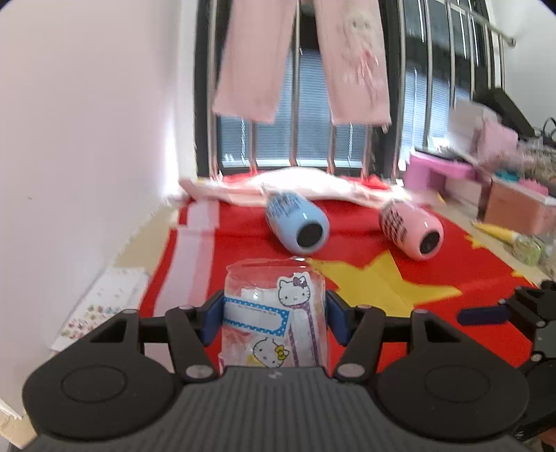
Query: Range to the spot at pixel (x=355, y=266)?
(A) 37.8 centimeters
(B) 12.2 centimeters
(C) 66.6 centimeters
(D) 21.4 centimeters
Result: (A) 37.8 centimeters
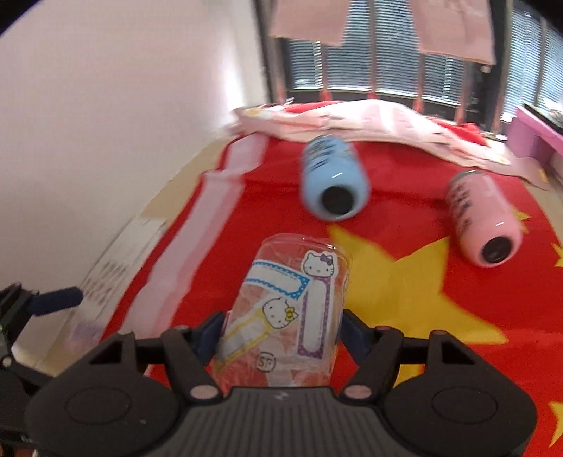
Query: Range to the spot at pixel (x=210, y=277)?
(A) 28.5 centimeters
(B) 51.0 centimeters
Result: (A) 28.5 centimeters
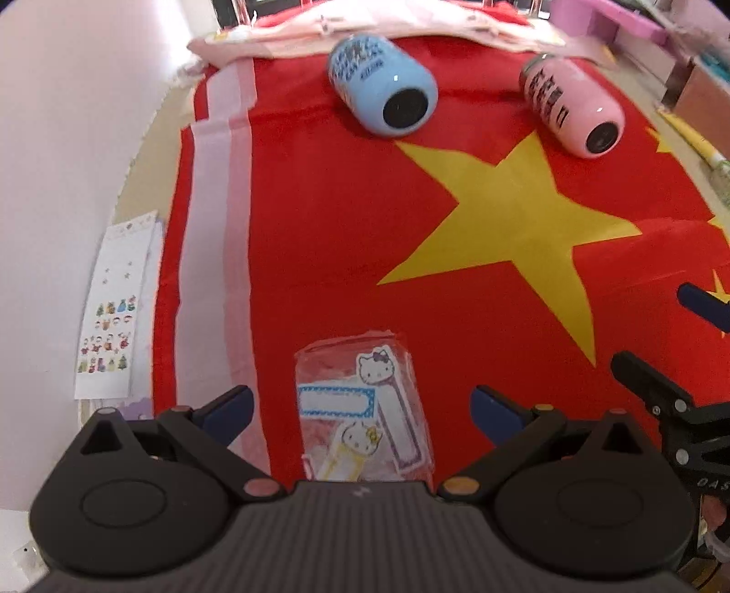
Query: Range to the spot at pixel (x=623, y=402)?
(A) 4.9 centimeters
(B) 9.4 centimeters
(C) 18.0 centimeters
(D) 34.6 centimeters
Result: (C) 18.0 centimeters
